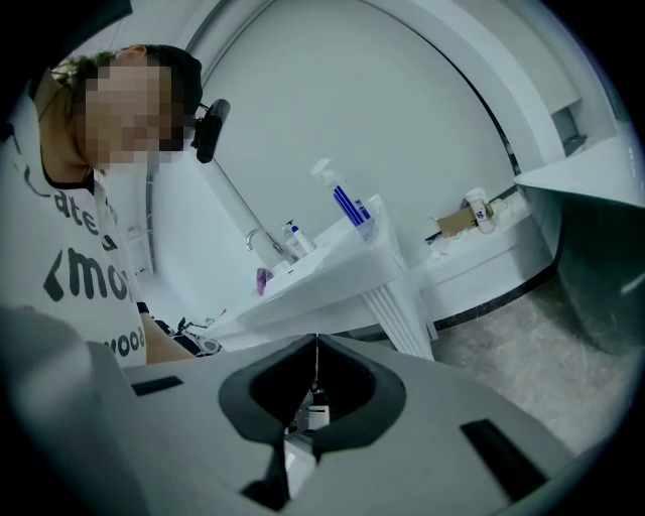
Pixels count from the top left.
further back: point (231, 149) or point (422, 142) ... point (231, 149)
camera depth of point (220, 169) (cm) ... 95.0
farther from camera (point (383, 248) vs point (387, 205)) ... point (387, 205)
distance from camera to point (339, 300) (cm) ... 19.9
